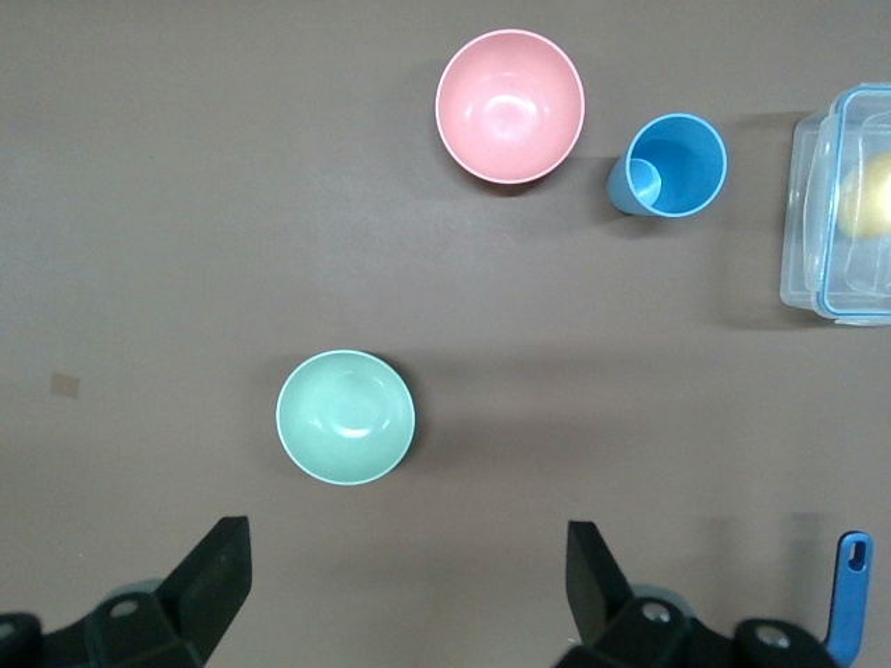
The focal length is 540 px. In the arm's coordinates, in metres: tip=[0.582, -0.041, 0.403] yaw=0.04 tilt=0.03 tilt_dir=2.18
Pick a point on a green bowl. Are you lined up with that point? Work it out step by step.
Green bowl: at (344, 411)
Spot straight below the gripper: (441, 358)
Error right in the image ~ -0.103 m
Error up in the image ~ -0.053 m
Image right, in the arm's axes = (cos(yaw), sin(yaw)) = (cos(0.04), sin(0.04)) = (0.999, 0.040)
Image up, in the arm's axes = (-sin(yaw), cos(yaw)) = (-0.040, 0.999)
Move = error right * image right + error up * image up = -0.103 * (0.999, 0.040) + (-0.053) * (-0.040, 0.999) = (-0.101, -0.057) m
New position = tip + move = (0.582, -0.041) + (-0.101, -0.057) = (0.481, -0.098) m
Length of the move = sqrt((-0.101)**2 + (-0.057)**2) = 0.116 m
Lined up (within 0.02 m)? 0.116 >= 0.02, so no
